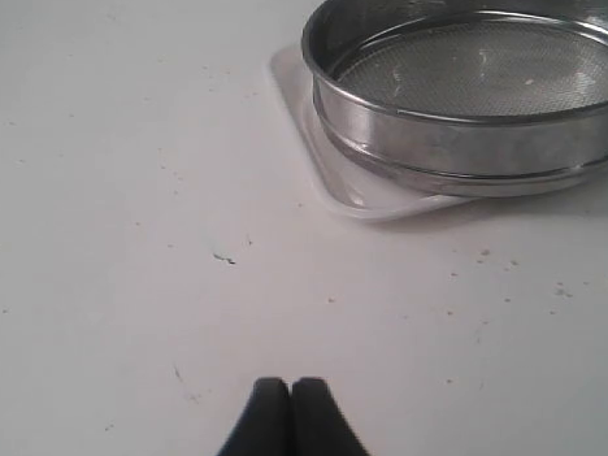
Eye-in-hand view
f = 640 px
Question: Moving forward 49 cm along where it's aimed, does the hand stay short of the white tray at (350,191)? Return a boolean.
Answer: False

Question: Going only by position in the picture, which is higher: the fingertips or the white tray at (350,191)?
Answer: In the picture, the white tray at (350,191) appears higher than the fingertips.

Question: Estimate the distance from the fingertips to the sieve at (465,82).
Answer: Looks like 33.9 cm.

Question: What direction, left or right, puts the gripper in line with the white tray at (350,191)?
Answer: Going by the photo, right.

